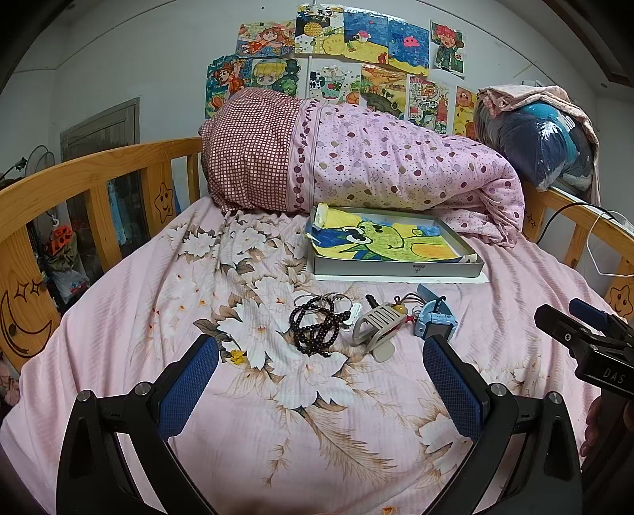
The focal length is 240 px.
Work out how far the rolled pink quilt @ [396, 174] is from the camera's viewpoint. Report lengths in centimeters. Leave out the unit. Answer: 52.7
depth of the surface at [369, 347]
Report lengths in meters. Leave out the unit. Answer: 0.255
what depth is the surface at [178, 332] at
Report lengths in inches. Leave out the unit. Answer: 9.9
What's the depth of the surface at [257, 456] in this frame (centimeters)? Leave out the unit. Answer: 14.8
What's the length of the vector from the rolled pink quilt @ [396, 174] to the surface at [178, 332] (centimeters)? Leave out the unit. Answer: 53.9
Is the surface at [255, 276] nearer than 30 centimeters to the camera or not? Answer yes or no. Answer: No.
